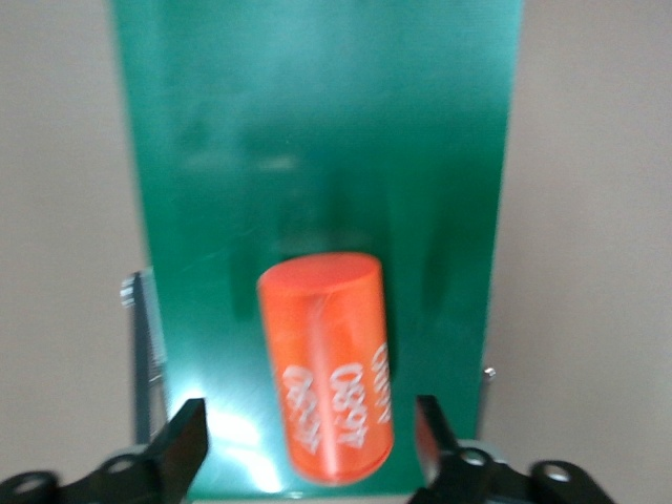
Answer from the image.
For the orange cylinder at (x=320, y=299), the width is 4.6 centimeters.
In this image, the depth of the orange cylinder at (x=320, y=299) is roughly 14.1 centimeters.
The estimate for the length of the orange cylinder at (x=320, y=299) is 9.2 centimeters.
